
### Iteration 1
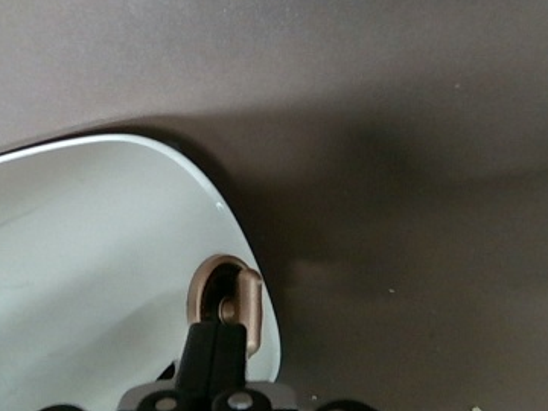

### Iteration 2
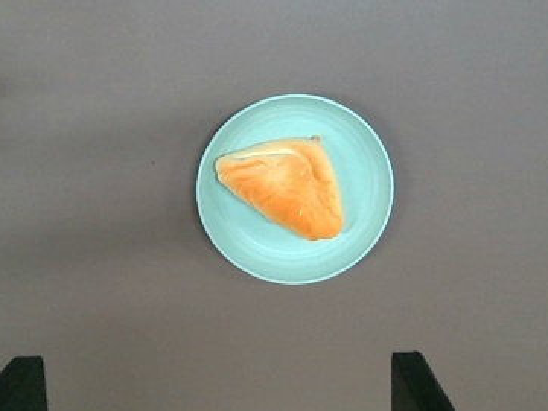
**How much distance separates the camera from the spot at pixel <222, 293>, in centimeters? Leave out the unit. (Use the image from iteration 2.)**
65.3

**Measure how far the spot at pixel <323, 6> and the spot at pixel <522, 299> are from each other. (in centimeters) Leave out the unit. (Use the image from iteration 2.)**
38.9

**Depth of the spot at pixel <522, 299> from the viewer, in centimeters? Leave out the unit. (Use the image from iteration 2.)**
66.7

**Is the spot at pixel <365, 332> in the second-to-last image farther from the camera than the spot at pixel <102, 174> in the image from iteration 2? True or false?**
false

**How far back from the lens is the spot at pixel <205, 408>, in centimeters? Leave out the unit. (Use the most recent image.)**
69.4

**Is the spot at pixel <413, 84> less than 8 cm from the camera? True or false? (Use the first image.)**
false

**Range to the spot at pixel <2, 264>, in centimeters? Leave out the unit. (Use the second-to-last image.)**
17.5

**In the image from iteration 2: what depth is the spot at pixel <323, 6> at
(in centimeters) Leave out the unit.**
56.9

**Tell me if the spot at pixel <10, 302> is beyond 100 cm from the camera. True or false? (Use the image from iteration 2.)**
false

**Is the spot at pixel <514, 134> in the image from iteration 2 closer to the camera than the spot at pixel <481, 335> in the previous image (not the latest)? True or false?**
false

